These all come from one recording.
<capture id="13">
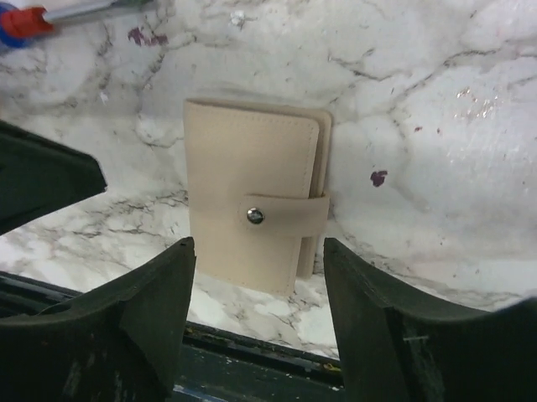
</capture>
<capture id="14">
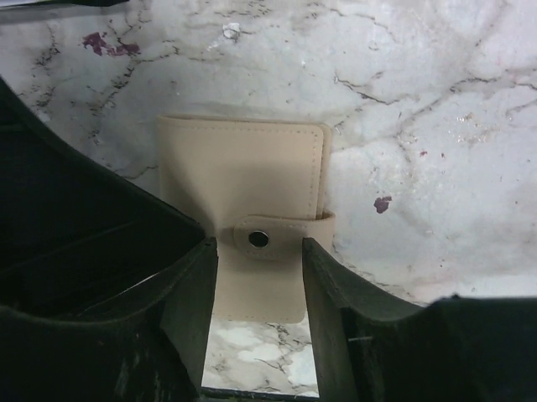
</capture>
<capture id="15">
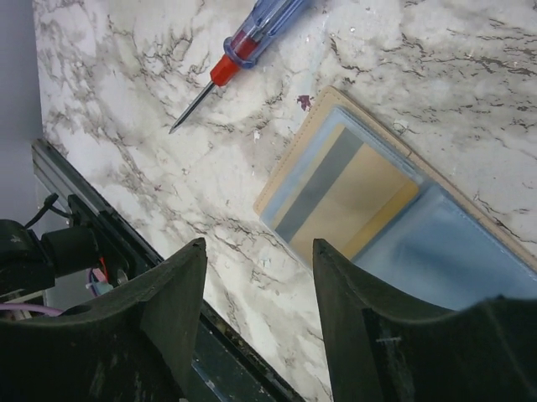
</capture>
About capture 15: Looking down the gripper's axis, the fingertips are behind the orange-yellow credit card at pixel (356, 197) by 36 millimetres.
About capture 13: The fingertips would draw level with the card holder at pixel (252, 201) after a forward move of 32 millimetres.
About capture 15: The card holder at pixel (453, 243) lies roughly 89 millimetres from the fingertips.
